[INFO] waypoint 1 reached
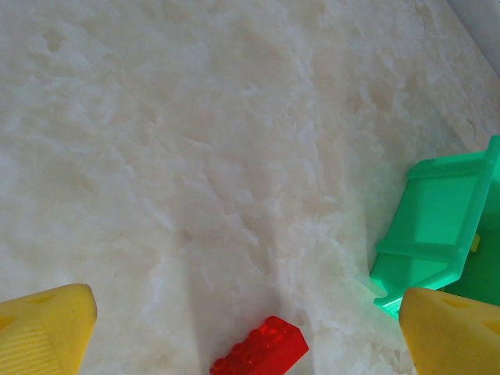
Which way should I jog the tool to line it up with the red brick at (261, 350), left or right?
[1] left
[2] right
[2] right

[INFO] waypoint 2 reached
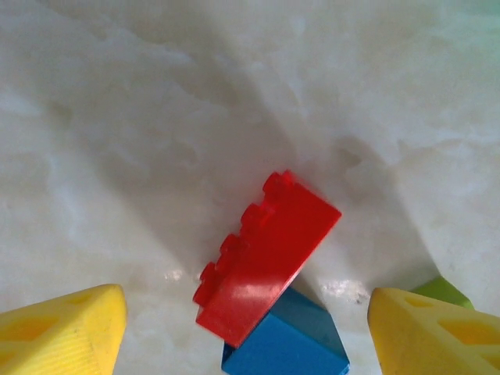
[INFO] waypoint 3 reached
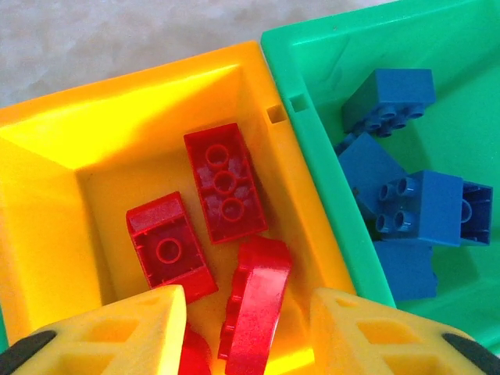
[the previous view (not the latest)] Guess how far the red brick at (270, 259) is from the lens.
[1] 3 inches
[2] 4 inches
[2] 4 inches

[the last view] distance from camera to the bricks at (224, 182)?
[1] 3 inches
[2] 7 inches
[2] 7 inches

